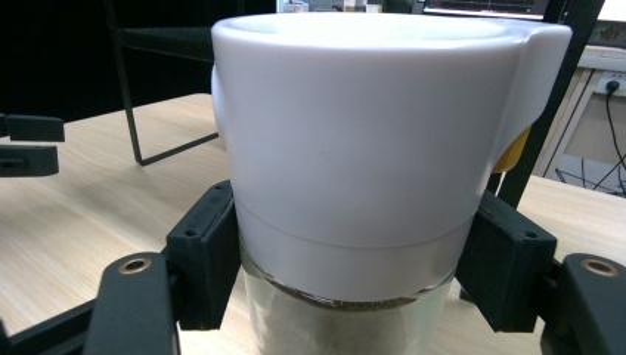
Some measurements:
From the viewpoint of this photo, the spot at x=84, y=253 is 24 cm away.
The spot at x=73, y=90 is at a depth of 107 cm.
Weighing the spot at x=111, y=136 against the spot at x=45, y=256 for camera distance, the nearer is the spot at x=45, y=256.
